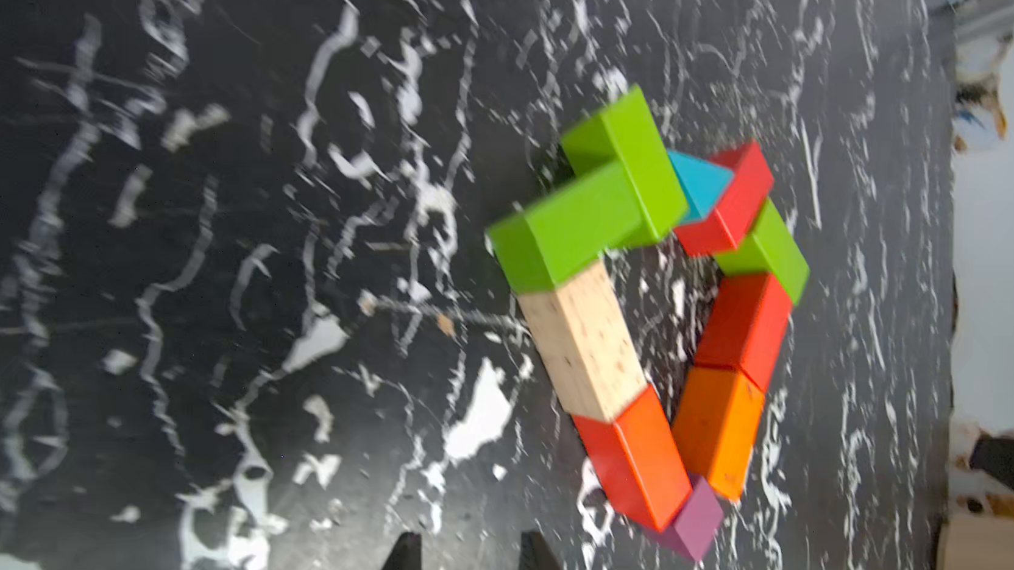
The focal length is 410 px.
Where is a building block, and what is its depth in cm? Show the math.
Location: (725, 421)
Opposite edges: (702, 476), (730, 369)
Apparent size = sqrt((730 - 702)**2 + (476 - 369)**2) = 111 px
True size ~ 5.6 cm
Depth = focal length * true size / apparent size = 410 * 5.6 / 111 = 20.7 cm
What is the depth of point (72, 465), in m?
0.113
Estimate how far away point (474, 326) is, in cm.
17.4
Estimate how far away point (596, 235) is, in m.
0.169
